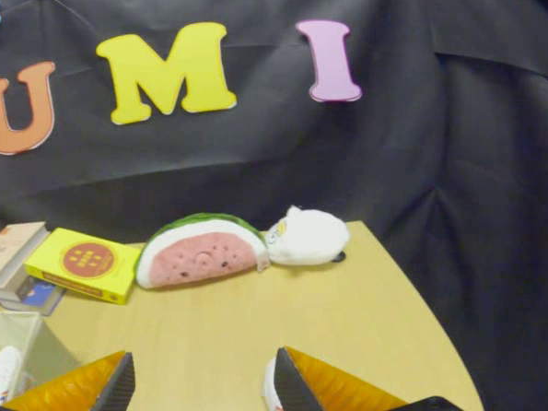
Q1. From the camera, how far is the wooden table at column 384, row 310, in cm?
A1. Around 52.9 cm.

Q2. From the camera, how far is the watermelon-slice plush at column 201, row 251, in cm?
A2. Around 61.1 cm.

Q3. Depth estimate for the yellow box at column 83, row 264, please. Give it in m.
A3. Around 0.564 m.

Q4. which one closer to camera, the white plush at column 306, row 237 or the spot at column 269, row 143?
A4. The white plush at column 306, row 237.

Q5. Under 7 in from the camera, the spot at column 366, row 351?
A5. No.

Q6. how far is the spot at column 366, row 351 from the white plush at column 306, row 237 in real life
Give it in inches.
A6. Around 12.1 in.

